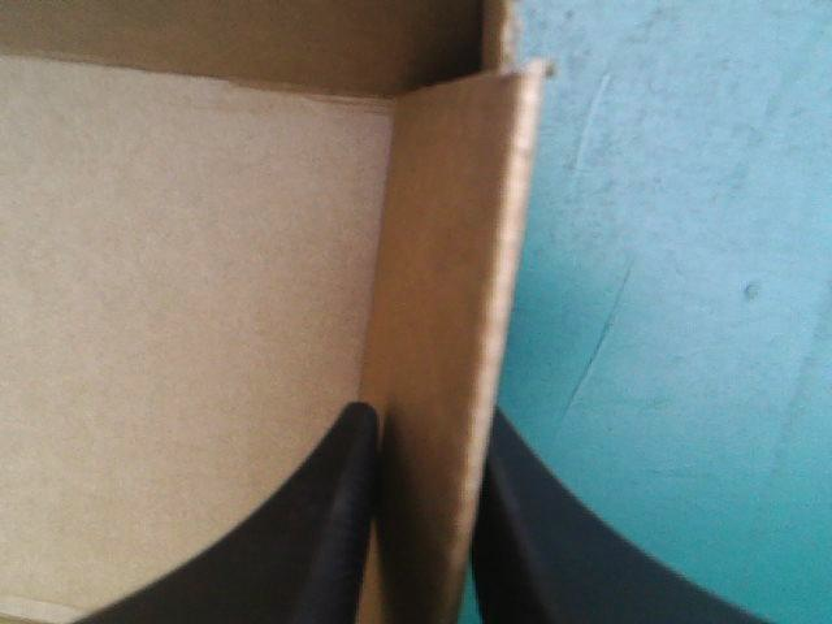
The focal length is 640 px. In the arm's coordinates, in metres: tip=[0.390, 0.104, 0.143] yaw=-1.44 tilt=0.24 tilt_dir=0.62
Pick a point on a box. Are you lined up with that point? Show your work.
Box: at (264, 198)
Spot straight below the gripper: (420, 452)
Gap right in the image ≈ -0.048 m
Gap up in the image ≈ 0.046 m
Image right, in the arm's axes = (cos(yaw), sin(yaw)) = (cos(-1.44), sin(-1.44)) = (0.130, -0.991)
Image up, in the arm's axes = (-sin(yaw), cos(yaw)) = (0.991, 0.130)
Move = gap right × image right + gap up × image up = -0.048 × (0.130, -0.991) + 0.046 × (0.991, 0.130) = (0.039, 0.054) m
New position = tip + move = (0.390, 0.104) + (0.039, 0.054) = (0.429, 0.158) m
Length of the move = √(0.039² + 0.054²) = 0.067 m
Lined up (within 0.02 m)? 0.067 ≥ 0.02, so no
